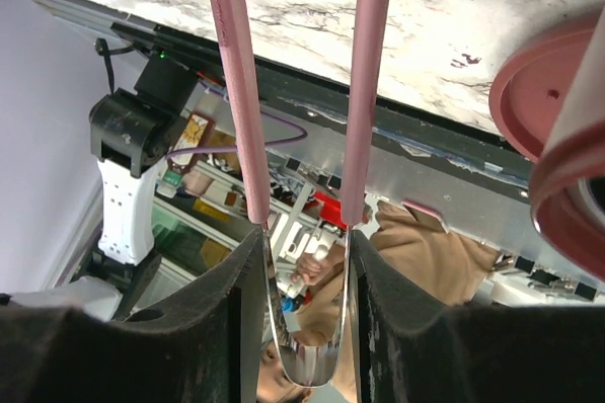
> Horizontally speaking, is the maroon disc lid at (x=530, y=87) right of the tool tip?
yes
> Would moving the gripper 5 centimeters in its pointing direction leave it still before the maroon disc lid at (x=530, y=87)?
yes
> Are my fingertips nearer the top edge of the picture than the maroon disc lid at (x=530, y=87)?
no
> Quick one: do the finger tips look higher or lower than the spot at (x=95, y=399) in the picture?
higher
